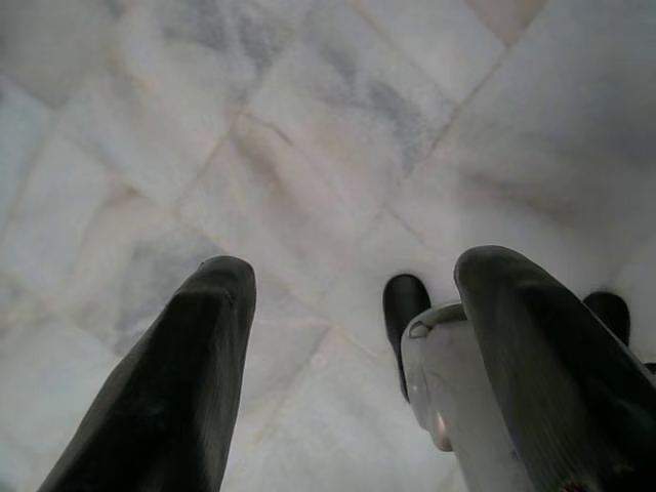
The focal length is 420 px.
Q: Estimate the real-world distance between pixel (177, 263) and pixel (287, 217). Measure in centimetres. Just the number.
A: 19.5
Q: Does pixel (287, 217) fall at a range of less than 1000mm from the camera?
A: Yes.
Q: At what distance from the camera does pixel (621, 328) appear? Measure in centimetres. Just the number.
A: 59.9
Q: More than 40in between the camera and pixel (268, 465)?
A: No.
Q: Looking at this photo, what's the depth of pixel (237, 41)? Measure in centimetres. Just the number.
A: 66.4
